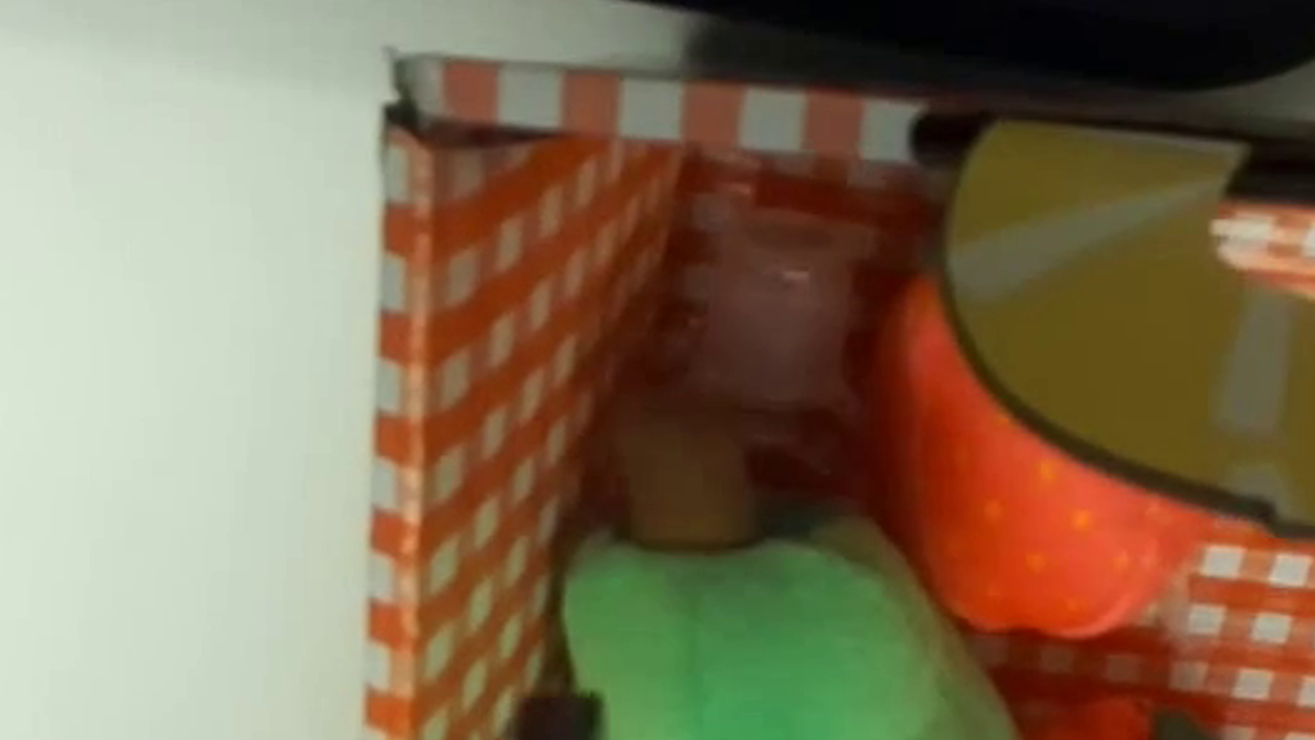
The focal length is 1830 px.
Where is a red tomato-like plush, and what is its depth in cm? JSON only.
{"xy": [1044, 546], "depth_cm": 22.2}
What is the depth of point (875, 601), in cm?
21.4
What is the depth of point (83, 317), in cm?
28.2
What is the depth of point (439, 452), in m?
0.179
